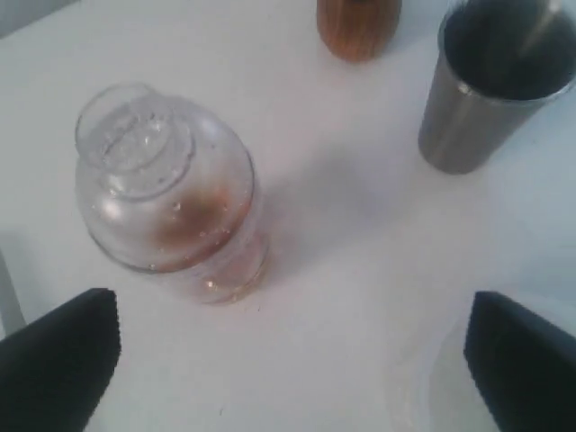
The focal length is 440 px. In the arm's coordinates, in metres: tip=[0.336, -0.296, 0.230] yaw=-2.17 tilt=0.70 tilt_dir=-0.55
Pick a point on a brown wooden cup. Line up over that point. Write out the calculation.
Brown wooden cup: pixel (359, 25)
Where the gripper would land: (301, 340)
Offset right in the picture ≈ 0.051 m
Offset up in the picture ≈ 0.253 m
Picture right, in the arm's axes = (cos(yaw), sin(yaw)) = (cos(-2.17), sin(-2.17)) = (-0.564, -0.826)
Picture up, in the arm's axes = (-sin(yaw), cos(yaw)) = (0.826, -0.564)
Move = offset right * picture right + offset up * picture up = 0.051 * (-0.564, -0.826) + 0.253 * (0.826, -0.564) = (0.180, -0.185) m
New position = tip + move = (0.336, -0.296) + (0.180, -0.185) = (0.516, -0.481) m
Distance to move = sqrt(0.180^2 + (-0.185)^2) = 0.258 m
Lined up to begin with (within 0.02 m)? 0.258 >= 0.02, so no
